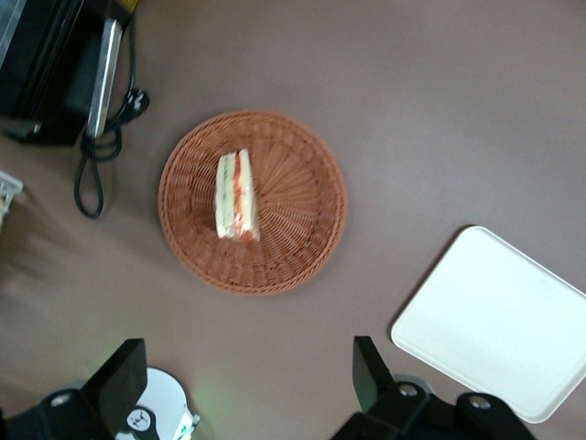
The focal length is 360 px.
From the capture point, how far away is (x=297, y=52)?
0.563 meters

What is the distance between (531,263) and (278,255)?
1.491ft

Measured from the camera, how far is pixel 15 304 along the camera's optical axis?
0.642 meters

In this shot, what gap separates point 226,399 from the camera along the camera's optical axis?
68.6 cm

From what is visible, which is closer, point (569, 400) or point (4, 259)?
point (4, 259)

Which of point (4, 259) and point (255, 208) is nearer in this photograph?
point (255, 208)

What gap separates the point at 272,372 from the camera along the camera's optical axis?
2.217 feet

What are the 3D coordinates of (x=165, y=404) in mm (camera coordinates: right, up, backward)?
(-246, -339, -666)

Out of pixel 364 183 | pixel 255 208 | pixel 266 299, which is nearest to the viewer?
pixel 255 208

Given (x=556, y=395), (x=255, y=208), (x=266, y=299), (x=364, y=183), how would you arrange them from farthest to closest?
1. (x=556, y=395)
2. (x=266, y=299)
3. (x=364, y=183)
4. (x=255, y=208)

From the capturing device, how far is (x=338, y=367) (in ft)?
2.213

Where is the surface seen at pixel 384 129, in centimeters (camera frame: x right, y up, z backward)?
(14.7, 15.7, -58.8)

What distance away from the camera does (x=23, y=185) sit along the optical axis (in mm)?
600

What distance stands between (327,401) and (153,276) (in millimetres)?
408

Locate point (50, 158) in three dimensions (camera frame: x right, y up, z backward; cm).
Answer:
(-41.0, 11.1, -59.1)

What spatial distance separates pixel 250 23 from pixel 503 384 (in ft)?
2.607

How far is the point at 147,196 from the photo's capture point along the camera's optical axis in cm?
60.6

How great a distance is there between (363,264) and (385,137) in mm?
223

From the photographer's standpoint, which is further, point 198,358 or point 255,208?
point 198,358

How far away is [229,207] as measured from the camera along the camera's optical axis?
50.6 cm

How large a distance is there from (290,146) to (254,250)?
0.187 m

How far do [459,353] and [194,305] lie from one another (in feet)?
1.655

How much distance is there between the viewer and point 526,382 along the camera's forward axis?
68.3cm
